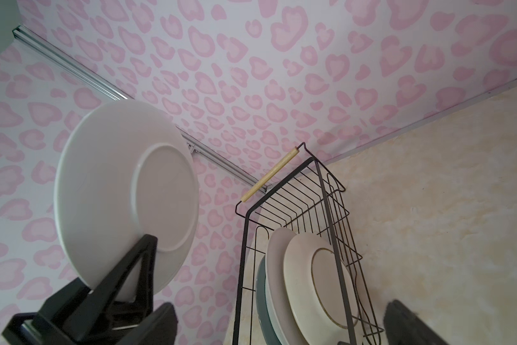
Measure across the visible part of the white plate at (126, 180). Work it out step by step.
Physical size ≈ 13.5 cm
Edges: (122, 257), (133, 100)
Size in the image = sqrt((133 - 122)^2 + (257 - 100)^2) = 157 px
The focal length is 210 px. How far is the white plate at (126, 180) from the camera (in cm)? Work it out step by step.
Distance = focal length * physical size / size in the image = 210 * 13.5 / 157 = 18.1 cm
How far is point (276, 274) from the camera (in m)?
0.35
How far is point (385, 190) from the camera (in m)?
0.54
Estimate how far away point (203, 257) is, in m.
0.87
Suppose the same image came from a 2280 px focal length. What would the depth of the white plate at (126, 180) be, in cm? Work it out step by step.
Distance = focal length * physical size / size in the image = 2280 * 13.5 / 157 = 196.1 cm
